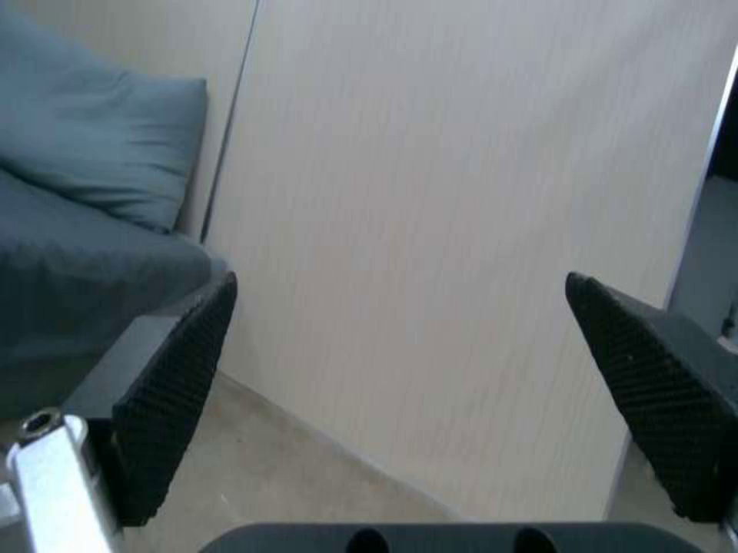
Question: From this vantage point, how far off is the spot at pixel 471,489?
Answer: About 101.8 cm from the camera.

Question: Which one is closer up, the spot at pixel 173,138 or the spot at pixel 509,503?
Answer: That would be the spot at pixel 509,503.

Question: What's the depth of the spot at pixel 208,50 in this frame?
Answer: Looks like 124.2 cm.

Question: Depth of the spot at pixel 427,342 from the viewer?
Answer: Approximately 104.6 cm.

Question: The spot at pixel 471,489 from the spot at pixel 427,342, distance?
Answer: Best guess: 32.0 cm.

Question: From the camera, how far is the spot at pixel 411,359?
Answer: Roughly 106.1 cm.

Question: Compute the norm of the vector from the spot at pixel 509,503 to the spot at pixel 208,50.
Answer: The distance is about 138.6 cm.

Question: Camera distance of the spot at pixel 404,475?
Answer: About 107.4 cm from the camera.

